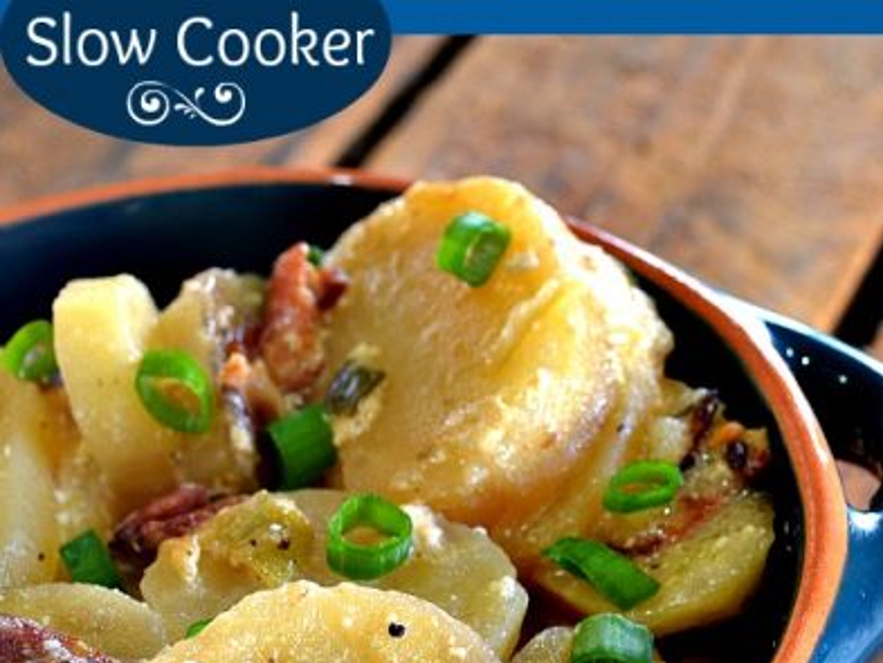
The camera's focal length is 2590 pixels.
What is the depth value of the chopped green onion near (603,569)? The chopped green onion near (603,569) has a depth from the camera of 33.3 centimetres.
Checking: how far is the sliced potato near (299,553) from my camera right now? The picture puts the sliced potato near (299,553) at a depth of 33.1 centimetres.
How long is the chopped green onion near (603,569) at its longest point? A ruler laid along the chopped green onion near (603,569) would read about 1.4 centimetres.
